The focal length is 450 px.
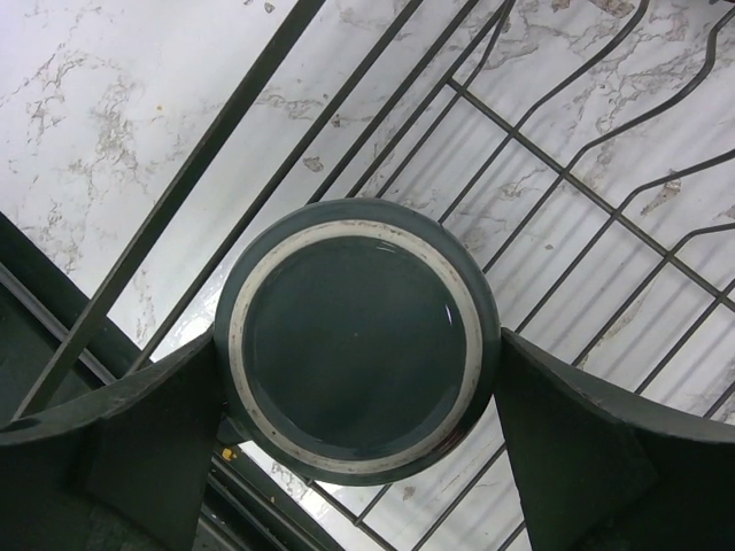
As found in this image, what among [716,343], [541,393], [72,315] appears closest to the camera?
[541,393]

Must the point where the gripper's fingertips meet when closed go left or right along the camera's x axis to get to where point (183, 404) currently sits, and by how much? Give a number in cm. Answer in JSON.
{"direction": "left", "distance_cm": 4.2}

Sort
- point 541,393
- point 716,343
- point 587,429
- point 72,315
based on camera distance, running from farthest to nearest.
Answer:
point 72,315 → point 716,343 → point 541,393 → point 587,429

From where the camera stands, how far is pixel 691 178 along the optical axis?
22.1cm

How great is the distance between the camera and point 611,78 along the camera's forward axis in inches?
8.77

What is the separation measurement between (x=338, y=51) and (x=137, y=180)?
5.07 inches

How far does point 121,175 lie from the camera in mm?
244

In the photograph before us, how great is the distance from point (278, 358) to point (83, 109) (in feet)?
0.696

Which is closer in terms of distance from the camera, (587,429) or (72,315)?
(587,429)

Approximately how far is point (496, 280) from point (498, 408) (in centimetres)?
10.5

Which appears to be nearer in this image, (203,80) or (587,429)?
(587,429)

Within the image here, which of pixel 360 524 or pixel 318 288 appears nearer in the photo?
pixel 318 288

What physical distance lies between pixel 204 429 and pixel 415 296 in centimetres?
6.7

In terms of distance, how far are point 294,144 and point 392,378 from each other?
156 mm

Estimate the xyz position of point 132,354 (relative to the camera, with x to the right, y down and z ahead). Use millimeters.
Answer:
(-129, 43, 248)

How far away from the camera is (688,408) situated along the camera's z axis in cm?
22.5

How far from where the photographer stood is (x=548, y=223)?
227 mm

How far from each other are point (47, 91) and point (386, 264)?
242 millimetres

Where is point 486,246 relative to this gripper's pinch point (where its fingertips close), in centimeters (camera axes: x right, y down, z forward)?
(6.4, -3.6, 8.1)

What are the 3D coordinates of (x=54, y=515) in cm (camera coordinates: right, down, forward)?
(-4.5, 3.5, 6.4)

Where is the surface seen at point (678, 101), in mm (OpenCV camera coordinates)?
(155, -87, 221)

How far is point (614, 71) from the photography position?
22.2 centimetres

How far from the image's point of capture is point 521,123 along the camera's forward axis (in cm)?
22.6

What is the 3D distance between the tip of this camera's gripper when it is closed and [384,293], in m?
0.032

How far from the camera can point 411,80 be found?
0.229 m

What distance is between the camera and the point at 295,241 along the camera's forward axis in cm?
12.2

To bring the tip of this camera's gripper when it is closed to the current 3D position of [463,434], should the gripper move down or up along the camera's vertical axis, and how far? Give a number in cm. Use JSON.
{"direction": "down", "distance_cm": 2.4}
